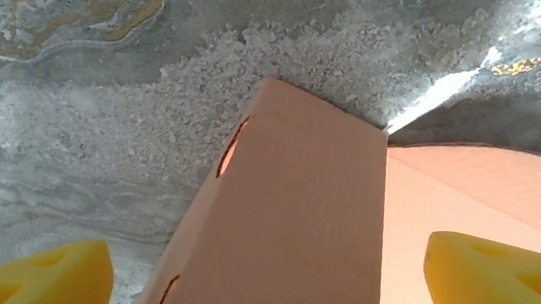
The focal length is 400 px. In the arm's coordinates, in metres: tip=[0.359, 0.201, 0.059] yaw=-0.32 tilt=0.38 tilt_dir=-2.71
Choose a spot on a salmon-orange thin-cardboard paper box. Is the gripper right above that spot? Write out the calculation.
Salmon-orange thin-cardboard paper box: pixel (269, 261)
Going straight down, the gripper lands at: (305, 126)
Error right in the picture ≈ 0.003 m
Error up in the picture ≈ 0.010 m (measured parallel to the ground, though from here the point appears below the landing spot)
Picture right, in the arm's axes = (cos(yaw), sin(yaw)) = (cos(-0.32), sin(-0.32)) = (0.949, -0.315)
Picture up, in the arm's axes = (-sin(yaw), cos(yaw)) = (0.315, 0.949)
Move = error right × picture right + error up × picture up = 0.003 × (0.949, -0.315) + 0.010 × (0.315, 0.949) = (0.006, 0.009) m
New position = tip + move = (0.359, 0.201) + (0.006, 0.009) = (0.365, 0.210) m
Length of the move = √(0.006² + 0.009²) = 0.011 m
Lined up (within 0.02 m)? 0.011 < 0.02, so yes
